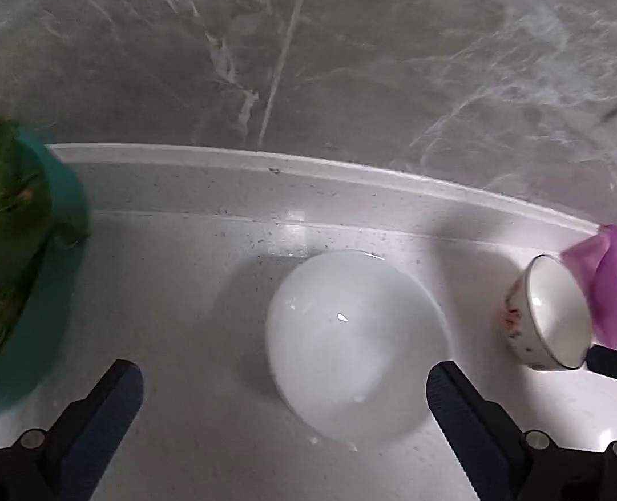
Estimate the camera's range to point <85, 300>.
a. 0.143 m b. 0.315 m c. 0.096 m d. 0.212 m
d.
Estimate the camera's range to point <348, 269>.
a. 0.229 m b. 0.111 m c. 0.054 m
a.
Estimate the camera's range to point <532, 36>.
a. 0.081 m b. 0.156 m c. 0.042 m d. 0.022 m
b.
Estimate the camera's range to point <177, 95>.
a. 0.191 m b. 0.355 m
a.
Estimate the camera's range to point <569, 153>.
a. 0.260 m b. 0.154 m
a.
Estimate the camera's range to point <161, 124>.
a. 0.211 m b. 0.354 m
a.
